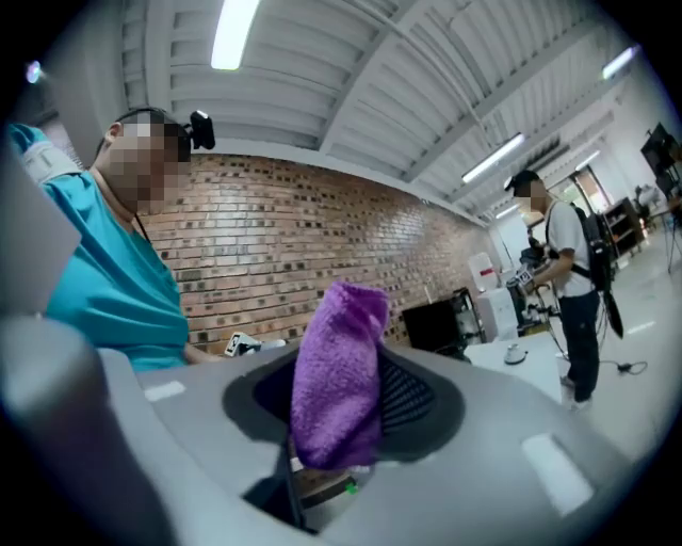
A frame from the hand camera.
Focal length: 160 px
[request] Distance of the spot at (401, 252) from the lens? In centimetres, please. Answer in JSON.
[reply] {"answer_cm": 144.8}
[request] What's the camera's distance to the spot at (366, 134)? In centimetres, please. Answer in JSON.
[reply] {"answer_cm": 154.0}
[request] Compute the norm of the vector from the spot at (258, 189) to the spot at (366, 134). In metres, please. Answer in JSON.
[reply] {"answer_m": 1.410}
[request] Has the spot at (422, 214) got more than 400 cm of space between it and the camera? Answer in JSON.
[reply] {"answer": false}
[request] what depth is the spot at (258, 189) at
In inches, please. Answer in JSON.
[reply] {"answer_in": 38.4}
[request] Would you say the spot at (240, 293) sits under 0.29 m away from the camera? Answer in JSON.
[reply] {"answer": false}
